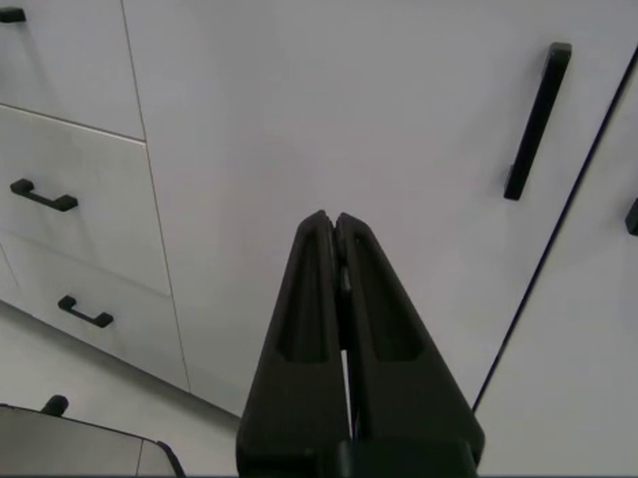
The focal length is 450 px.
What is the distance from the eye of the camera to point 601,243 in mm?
308

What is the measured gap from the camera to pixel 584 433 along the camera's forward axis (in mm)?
403

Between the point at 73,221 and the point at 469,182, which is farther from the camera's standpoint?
the point at 73,221

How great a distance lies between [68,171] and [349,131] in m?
0.371

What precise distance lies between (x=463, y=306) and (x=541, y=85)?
20.0 centimetres

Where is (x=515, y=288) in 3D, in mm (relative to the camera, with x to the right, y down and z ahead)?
(156, 40, 357)

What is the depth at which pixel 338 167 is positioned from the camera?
0.379 m

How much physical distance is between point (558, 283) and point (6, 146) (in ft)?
2.118

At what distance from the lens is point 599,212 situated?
0.984 ft

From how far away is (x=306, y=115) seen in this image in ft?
1.195

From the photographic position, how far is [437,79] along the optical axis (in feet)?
1.009

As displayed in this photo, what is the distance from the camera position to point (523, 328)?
1.220 ft

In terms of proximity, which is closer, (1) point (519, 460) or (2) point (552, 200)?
(2) point (552, 200)

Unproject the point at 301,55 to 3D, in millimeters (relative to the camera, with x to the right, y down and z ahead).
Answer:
(-13, -140, 339)

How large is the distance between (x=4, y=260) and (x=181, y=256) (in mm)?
434

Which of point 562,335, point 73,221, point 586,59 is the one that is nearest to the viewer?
point 586,59

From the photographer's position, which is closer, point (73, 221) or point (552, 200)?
point (552, 200)

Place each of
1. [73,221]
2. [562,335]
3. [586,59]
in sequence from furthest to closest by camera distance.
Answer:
[73,221], [562,335], [586,59]

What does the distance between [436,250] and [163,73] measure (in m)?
0.288

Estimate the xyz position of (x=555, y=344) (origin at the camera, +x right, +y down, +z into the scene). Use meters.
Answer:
(0.192, 0.086, 0.366)

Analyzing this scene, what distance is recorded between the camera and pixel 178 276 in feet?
1.795

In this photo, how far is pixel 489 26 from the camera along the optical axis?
0.276 m

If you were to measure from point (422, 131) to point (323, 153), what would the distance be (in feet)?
0.284
